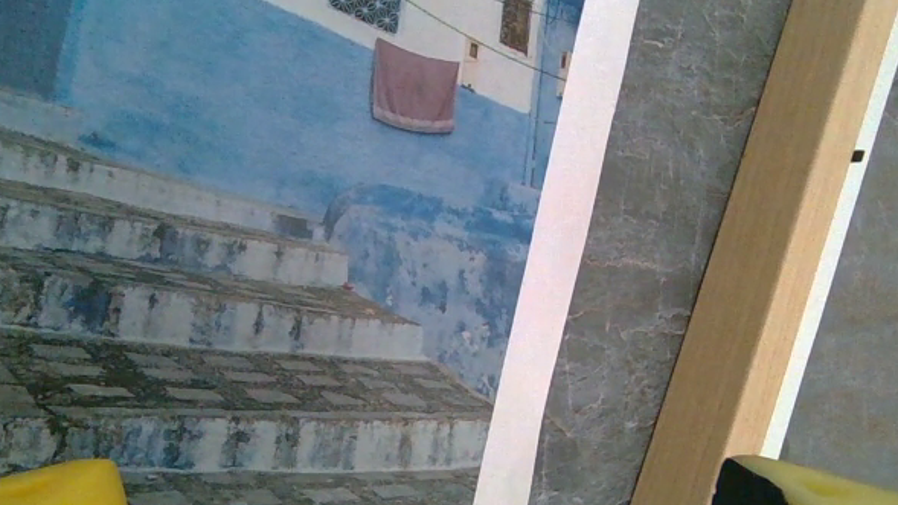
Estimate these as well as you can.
- At what distance from the camera does the white strip near [604, 35] appear? A rough figure will do. Write numbers in words.
- Seventeen centimetres
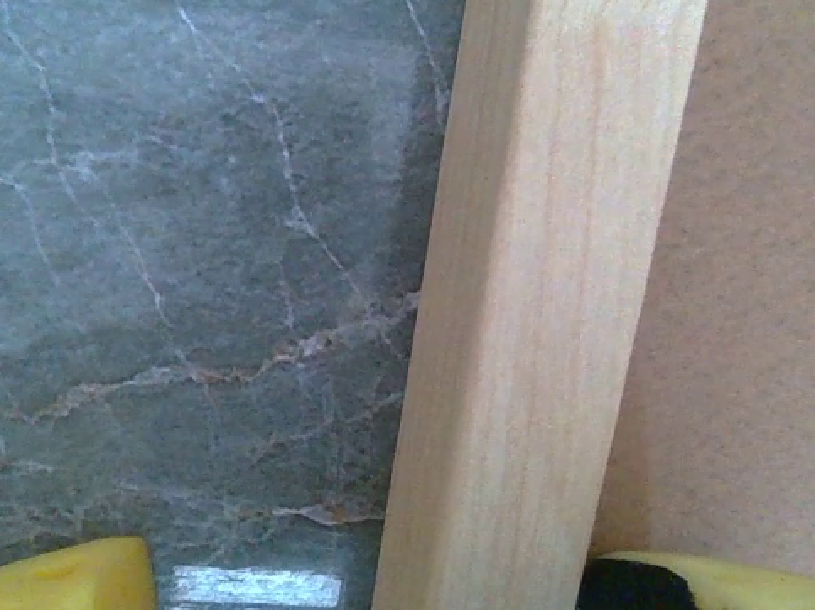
- At what distance from the camera does the pale wooden rail near [586, 4] appear? A rough figure will do. Write numbers in words.
- Six centimetres
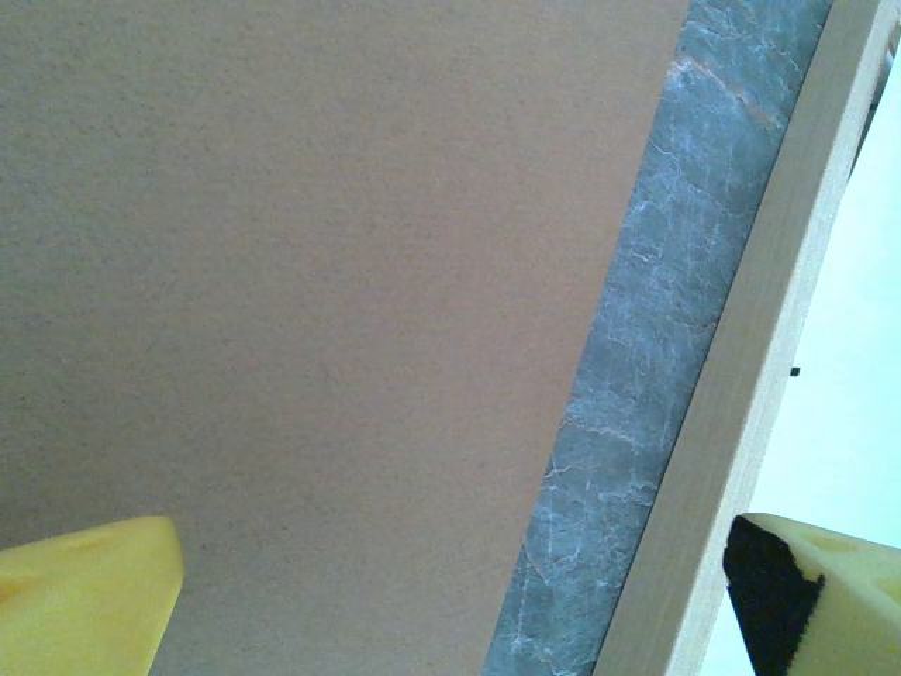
- At what distance from the camera does the plain brown board near [311, 231] appear? A rough figure will do. Write numbers in words.
- Fourteen centimetres
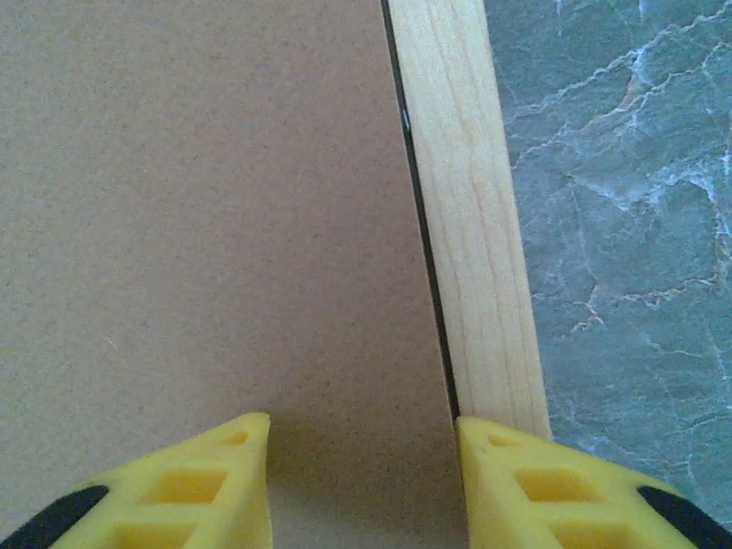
- At what distance from the camera does the brown backing board near [212, 262] appear? A rough figure will do. Write numbers in words.
- Eleven centimetres
